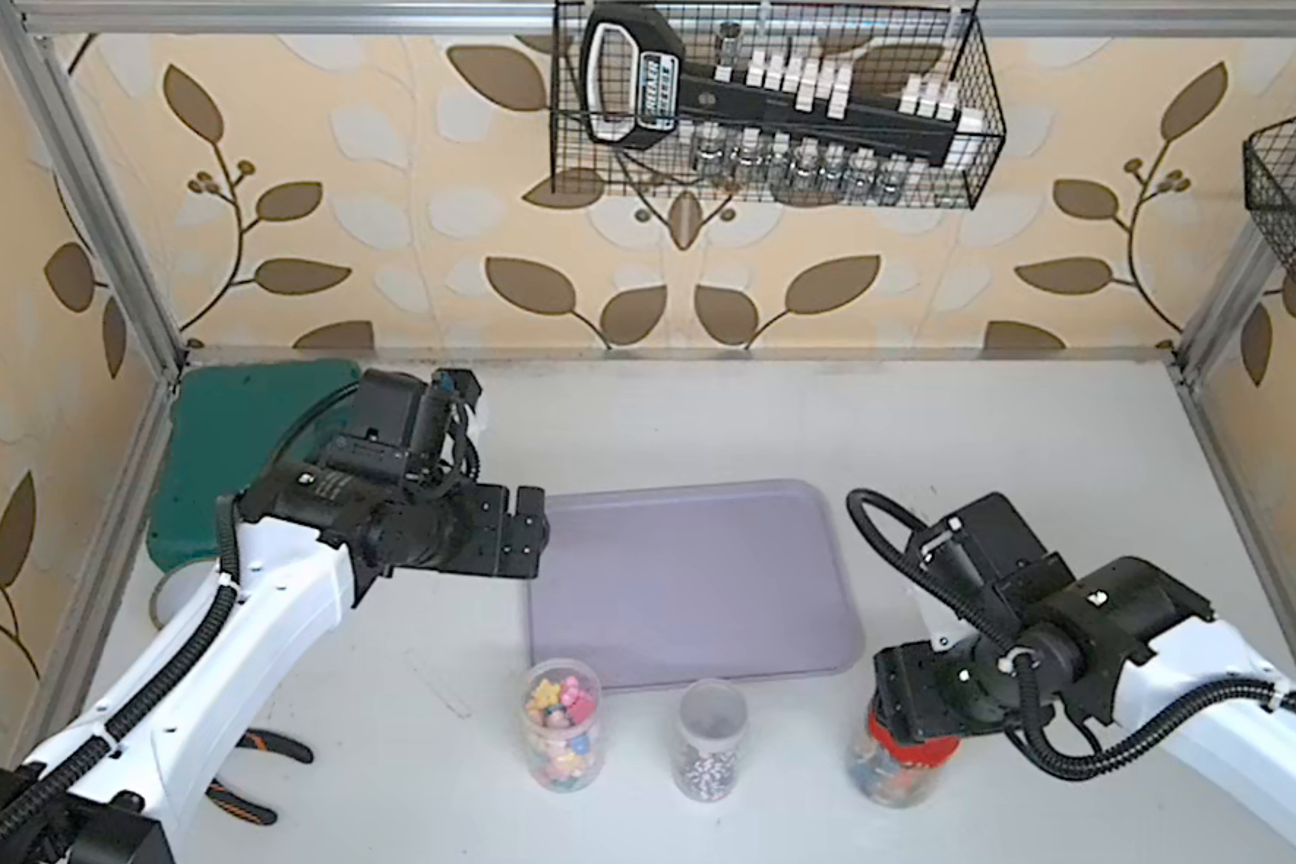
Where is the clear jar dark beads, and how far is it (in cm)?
(710, 722), 86.5 cm
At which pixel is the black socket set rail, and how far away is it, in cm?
(761, 120), 87.3 cm
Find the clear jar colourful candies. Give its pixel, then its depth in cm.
(562, 698), 86.6 cm
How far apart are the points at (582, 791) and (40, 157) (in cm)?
77.9
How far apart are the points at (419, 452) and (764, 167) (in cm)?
42.2
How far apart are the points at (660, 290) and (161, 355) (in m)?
0.579
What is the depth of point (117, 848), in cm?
42.1
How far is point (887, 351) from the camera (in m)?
1.256
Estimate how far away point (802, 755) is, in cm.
91.9
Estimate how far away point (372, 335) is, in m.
1.247
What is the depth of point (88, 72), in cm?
99.7
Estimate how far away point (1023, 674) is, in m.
0.570
